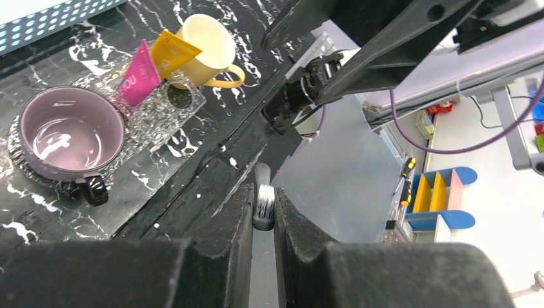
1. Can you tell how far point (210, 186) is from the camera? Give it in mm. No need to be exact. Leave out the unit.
458
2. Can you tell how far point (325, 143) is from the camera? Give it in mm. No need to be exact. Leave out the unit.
690
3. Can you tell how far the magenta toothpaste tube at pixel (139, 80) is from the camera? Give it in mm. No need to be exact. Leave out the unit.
286
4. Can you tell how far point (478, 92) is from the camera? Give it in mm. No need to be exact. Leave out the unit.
685
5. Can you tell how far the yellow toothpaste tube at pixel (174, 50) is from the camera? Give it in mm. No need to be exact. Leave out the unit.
308
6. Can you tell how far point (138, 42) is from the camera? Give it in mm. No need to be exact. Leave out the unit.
427
